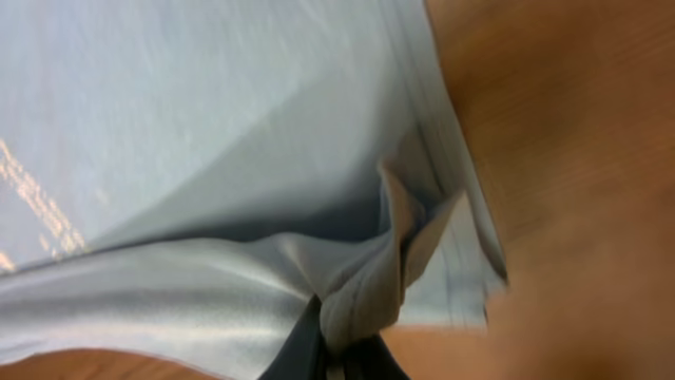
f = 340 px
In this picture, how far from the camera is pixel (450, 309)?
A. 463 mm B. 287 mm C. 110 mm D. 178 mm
D. 178 mm
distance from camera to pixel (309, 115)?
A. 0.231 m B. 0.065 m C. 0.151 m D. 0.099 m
C. 0.151 m
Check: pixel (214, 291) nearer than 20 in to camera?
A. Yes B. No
A. Yes
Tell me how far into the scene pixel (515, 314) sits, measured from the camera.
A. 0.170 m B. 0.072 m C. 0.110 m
A. 0.170 m
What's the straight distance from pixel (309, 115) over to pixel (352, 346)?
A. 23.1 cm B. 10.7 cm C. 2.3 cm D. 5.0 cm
B. 10.7 cm
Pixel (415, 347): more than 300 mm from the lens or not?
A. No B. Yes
A. No
